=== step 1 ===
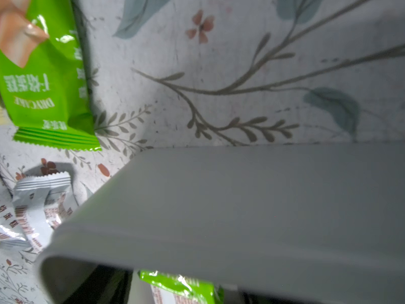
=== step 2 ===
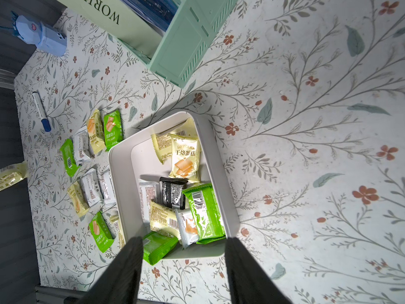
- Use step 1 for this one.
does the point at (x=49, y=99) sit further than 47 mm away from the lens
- yes
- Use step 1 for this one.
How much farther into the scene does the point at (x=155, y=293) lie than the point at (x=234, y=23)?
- roughly 56 mm
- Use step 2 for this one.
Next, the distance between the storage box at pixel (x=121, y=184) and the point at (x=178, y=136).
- roughly 146 mm
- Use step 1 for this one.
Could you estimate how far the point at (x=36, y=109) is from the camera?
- roughly 77 mm
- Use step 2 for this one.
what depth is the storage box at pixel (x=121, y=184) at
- roughly 307 mm
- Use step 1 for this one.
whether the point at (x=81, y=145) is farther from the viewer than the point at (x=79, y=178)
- no
